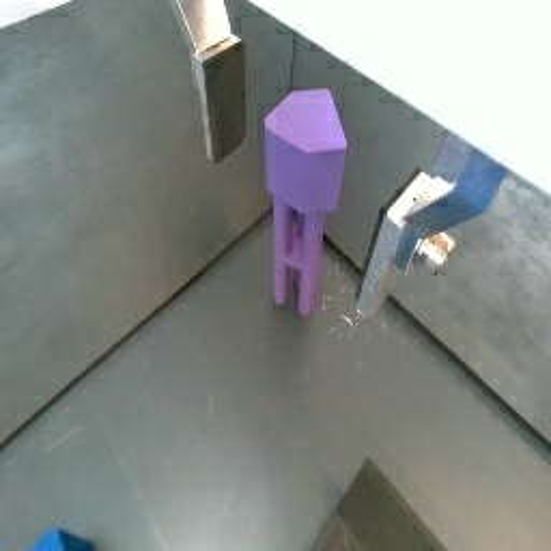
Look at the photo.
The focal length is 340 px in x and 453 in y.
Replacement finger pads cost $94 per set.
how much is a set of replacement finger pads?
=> $94 per set
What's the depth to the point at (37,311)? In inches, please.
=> 10.9
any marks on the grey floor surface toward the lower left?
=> Yes, there are faint light scratch lines on it.
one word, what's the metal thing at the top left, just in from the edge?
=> Finger
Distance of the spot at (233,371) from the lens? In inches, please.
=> 12.0
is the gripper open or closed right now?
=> The gripper is open.
